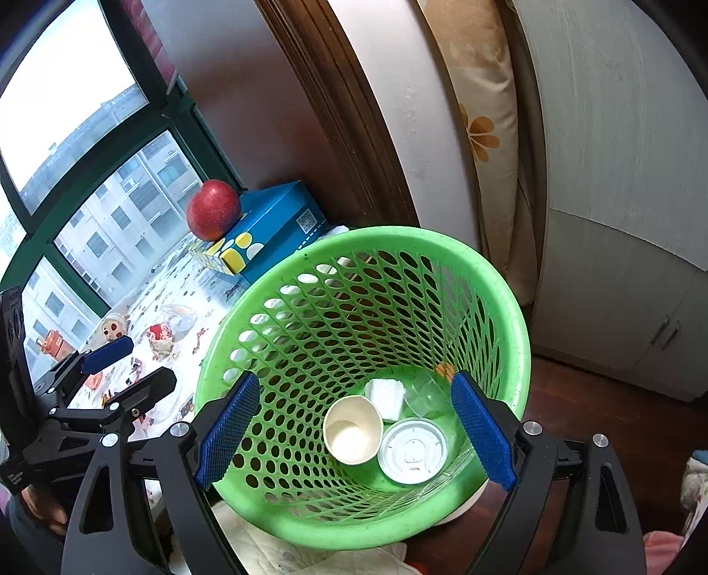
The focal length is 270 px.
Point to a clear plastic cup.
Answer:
(178, 319)

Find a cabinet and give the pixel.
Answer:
[620, 265]

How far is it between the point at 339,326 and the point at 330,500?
0.693ft

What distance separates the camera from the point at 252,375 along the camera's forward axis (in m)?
0.107

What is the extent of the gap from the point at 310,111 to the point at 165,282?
669 millimetres

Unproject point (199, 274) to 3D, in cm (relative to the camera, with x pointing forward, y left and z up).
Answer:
(55.7, 35.6, 6.4)

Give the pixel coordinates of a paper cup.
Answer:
(352, 429)

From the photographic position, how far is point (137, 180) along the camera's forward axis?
634 mm

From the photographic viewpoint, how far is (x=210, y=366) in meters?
0.227

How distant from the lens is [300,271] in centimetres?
28.8

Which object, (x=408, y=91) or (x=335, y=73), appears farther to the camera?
(x=408, y=91)

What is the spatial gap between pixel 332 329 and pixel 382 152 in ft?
0.779

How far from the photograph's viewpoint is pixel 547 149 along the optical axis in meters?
0.292

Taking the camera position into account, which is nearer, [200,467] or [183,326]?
[200,467]

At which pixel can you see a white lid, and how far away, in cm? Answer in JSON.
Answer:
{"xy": [413, 450], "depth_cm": 31.1}

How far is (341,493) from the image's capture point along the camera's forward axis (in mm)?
229

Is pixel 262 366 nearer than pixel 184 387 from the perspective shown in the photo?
Yes

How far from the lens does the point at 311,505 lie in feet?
0.531

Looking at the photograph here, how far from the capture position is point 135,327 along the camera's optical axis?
0.567 metres

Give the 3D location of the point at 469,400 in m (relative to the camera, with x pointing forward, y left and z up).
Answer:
(0.093, -0.044, -0.038)

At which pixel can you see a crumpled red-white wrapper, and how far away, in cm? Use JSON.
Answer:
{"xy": [159, 338], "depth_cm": 38.3}

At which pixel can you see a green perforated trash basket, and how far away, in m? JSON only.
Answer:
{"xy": [508, 309], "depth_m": 0.154}

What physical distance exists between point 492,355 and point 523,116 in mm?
572
